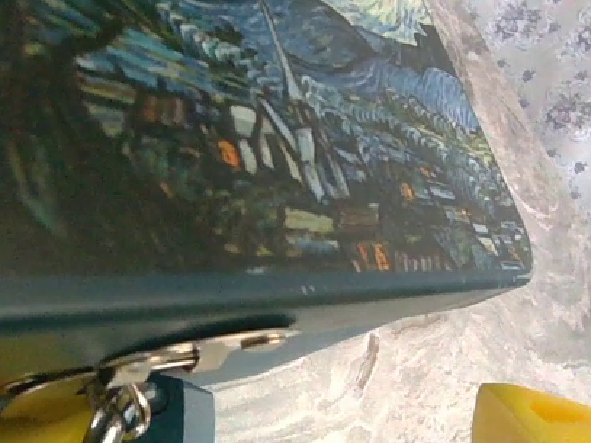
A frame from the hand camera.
In order to be centred horizontally, the hasp at pixel (177, 359) would have to be shifted to the right.
Gripper direction (vertical, image) to get closer to the hasp at pixel (177, 359): up.
